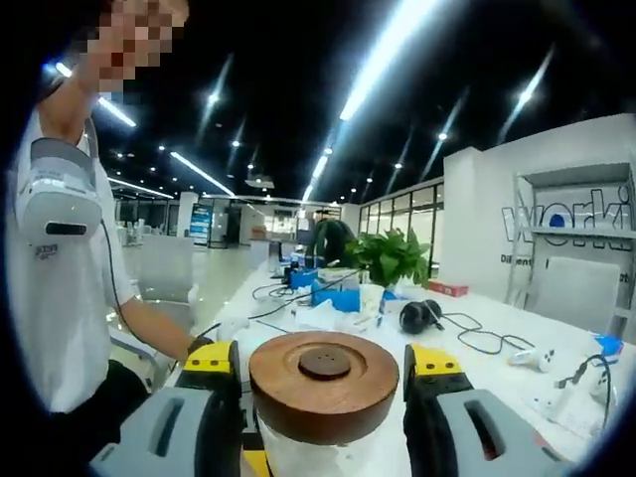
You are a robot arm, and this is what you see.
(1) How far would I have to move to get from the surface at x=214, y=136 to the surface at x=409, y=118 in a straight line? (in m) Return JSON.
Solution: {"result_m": 3.2}
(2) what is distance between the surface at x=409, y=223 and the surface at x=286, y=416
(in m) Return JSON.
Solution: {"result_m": 5.2}
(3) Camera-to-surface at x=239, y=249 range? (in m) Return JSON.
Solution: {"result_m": 5.0}
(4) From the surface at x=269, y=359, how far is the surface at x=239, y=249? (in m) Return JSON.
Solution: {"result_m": 5.3}
